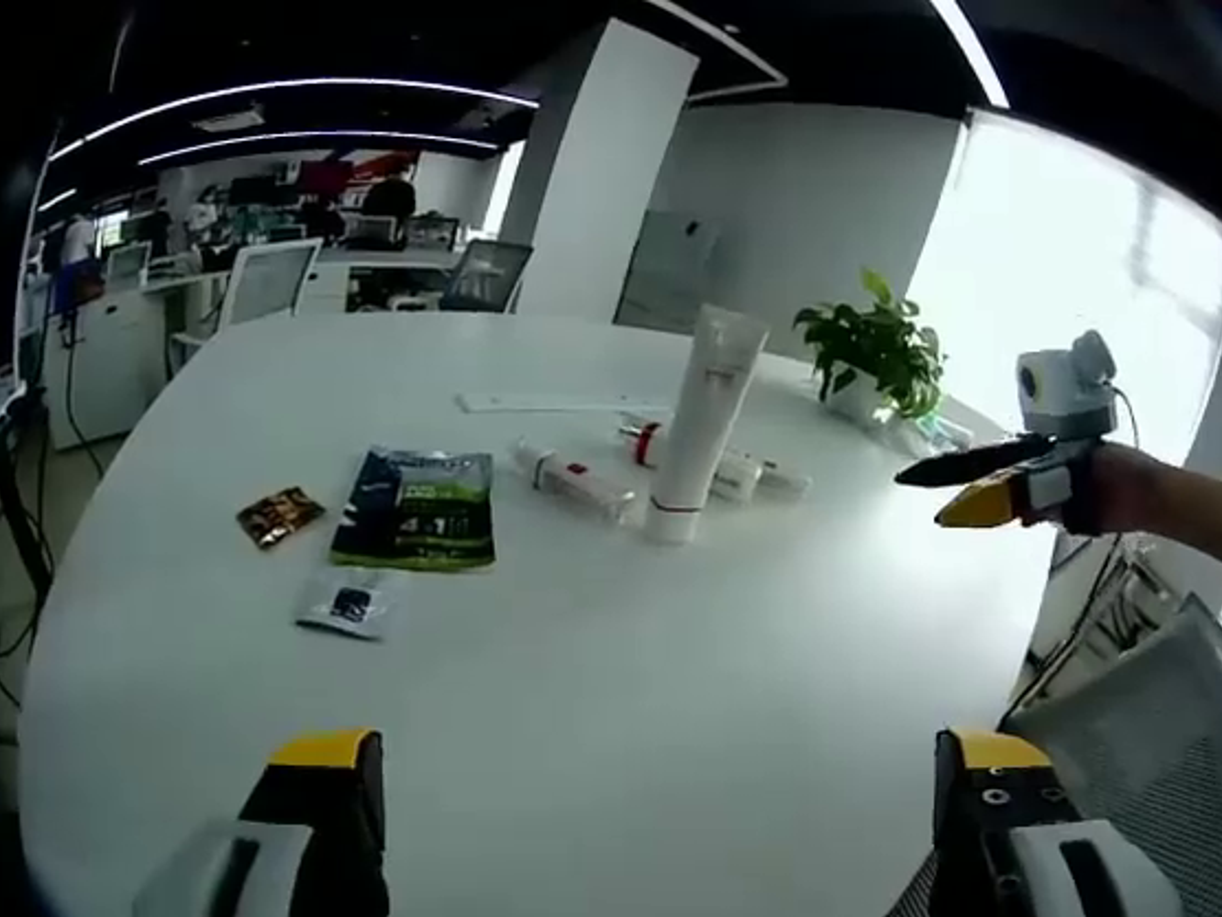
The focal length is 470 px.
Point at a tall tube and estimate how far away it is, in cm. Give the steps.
Pixel: (697, 432)
Edge pixels: (670, 420), (727, 436)
Size in the image = sqrt((727 - 670)**2 + (436 - 420)**2) = 59 px
Physical size ~ 4.3 cm
Distance = focal length * physical size / size in the image = 470 * 4.3 / 59 = 34.3 cm
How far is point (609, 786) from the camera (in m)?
0.194
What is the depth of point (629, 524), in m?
0.384
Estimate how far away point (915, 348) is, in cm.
90.3
